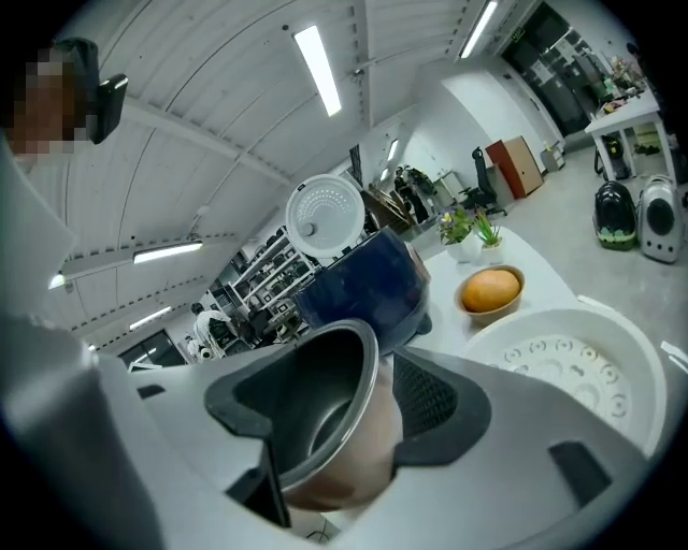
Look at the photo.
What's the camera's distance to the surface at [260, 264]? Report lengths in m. The surface at [260, 264] sits about 3.443 meters away.
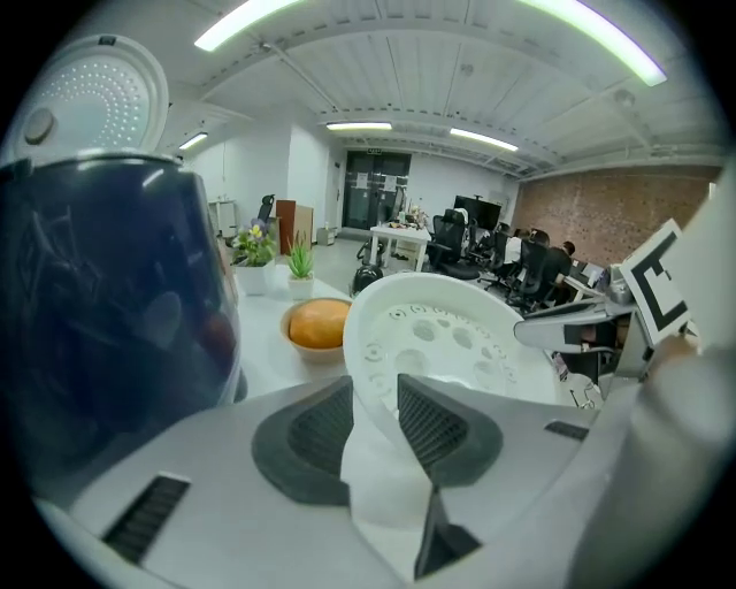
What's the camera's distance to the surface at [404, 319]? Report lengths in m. The surface at [404, 319] sits about 0.162 meters away.
